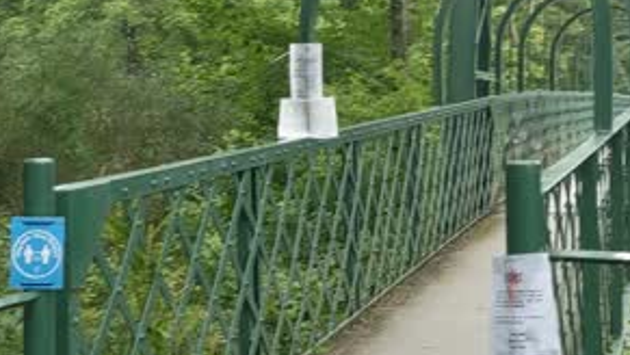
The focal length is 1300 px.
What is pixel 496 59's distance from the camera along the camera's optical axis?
691 inches

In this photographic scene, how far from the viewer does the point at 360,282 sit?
8141mm

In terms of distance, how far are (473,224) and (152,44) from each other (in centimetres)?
1706

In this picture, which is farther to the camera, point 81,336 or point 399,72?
point 399,72

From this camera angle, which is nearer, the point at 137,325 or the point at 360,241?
the point at 137,325

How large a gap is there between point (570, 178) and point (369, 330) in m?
2.53

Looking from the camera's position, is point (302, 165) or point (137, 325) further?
point (302, 165)

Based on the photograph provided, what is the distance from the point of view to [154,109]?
15.1 m

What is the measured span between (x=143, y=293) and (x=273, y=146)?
0.94 meters

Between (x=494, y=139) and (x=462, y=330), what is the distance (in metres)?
6.40

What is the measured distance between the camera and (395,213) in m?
9.21

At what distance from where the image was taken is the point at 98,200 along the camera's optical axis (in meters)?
4.41

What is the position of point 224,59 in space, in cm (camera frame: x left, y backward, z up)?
(139, -1981, 181)

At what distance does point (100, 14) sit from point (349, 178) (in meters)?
24.8

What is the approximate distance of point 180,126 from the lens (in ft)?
49.0

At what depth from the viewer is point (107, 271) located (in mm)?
4551

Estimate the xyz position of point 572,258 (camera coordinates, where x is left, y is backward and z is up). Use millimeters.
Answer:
(-769, -3953, -242)

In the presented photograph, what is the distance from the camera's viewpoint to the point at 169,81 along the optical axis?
647 inches

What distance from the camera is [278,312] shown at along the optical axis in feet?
21.5

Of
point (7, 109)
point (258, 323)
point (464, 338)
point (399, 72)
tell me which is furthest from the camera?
point (399, 72)

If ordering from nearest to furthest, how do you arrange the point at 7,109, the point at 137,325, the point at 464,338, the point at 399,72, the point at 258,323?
the point at 137,325 → the point at 258,323 → the point at 464,338 → the point at 7,109 → the point at 399,72

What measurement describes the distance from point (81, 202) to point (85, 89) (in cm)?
1093

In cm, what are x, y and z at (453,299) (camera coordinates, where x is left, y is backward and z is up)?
(-90, -854, -79)
